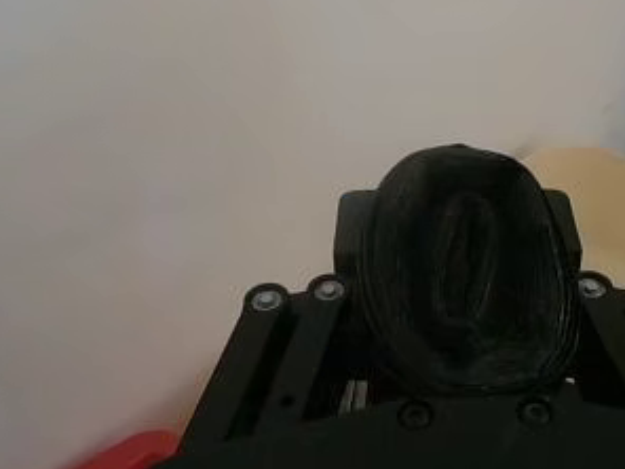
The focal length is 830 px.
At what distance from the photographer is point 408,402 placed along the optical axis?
12.3 cm

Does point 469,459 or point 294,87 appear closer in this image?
point 469,459

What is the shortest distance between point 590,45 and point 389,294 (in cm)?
46.2

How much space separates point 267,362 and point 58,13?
12.3cm

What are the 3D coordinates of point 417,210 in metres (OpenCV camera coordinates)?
(0.020, -0.005, 0.154)

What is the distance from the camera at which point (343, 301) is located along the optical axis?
0.154 m

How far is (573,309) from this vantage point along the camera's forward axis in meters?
0.145

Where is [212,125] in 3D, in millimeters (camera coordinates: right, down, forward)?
(-35, -38, 297)

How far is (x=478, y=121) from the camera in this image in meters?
0.475

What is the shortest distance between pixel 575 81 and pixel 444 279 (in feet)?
1.511

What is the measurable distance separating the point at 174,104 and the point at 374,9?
0.349 feet

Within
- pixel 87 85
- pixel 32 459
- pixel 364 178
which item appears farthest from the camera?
pixel 364 178

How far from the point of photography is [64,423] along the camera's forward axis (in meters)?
0.312

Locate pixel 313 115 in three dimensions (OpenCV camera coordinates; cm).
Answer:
(0.1, -4.9, 34.3)

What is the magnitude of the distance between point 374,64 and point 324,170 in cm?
5.2

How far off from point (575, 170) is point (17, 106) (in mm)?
425

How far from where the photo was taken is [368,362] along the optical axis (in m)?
0.149

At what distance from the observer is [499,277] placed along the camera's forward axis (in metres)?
0.149

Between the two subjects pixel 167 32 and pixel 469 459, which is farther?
pixel 167 32

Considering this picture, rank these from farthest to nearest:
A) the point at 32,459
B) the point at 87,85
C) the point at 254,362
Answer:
the point at 32,459 > the point at 87,85 > the point at 254,362

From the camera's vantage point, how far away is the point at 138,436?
1.107ft

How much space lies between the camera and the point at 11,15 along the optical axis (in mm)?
213

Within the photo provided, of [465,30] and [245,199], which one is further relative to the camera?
[465,30]
